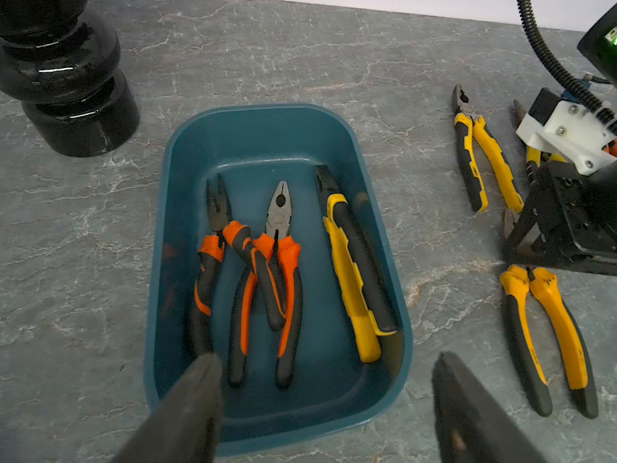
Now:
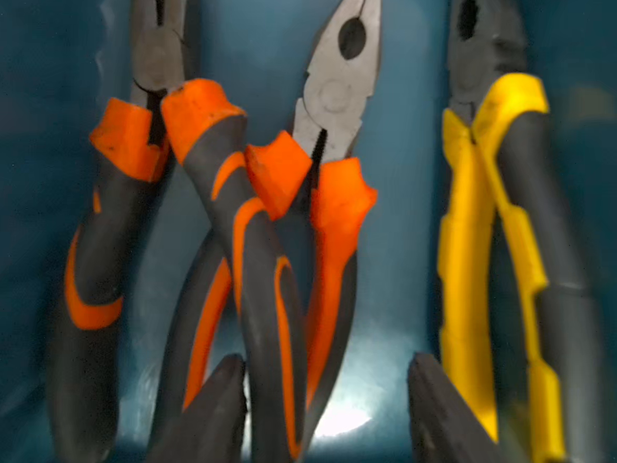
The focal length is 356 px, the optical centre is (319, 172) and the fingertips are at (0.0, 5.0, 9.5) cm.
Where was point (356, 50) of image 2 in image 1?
[283, 203]
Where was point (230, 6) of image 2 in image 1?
[239, 203]
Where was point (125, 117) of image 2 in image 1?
[210, 239]
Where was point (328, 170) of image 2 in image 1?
[280, 241]
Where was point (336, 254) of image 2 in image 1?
[289, 268]
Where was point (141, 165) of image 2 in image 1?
[216, 253]
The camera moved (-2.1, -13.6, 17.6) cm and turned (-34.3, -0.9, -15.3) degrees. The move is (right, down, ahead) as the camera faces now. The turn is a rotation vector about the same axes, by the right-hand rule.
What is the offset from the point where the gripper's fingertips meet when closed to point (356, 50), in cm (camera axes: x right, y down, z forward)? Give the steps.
In image 1: (283, 203)
Lens distortion: small, but non-square pixels can throw off triangulation
Depth by eye ≈ 11.7 cm
Right of the camera ≈ 1.2 cm
Down from the camera ≈ -3.7 cm
Offset = (right, down, depth) − fingertips = (1.2, -3.7, 11.7) − (0.0, 5.0, 9.5) = (1.2, -8.7, 2.2) cm
Between the fingers? no
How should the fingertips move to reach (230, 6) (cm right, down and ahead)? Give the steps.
In image 1: (239, 203)
Lens distortion: small, but non-square pixels can throw off triangulation
Depth by eye ≈ 12.0 cm
Right of the camera ≈ -3.0 cm
Down from the camera ≈ -5.2 cm
Offset = (right, down, depth) − fingertips = (-3.0, -5.2, 12.0) − (0.0, 5.0, 9.5) = (-3.0, -10.2, 2.5) cm
Between the fingers? no
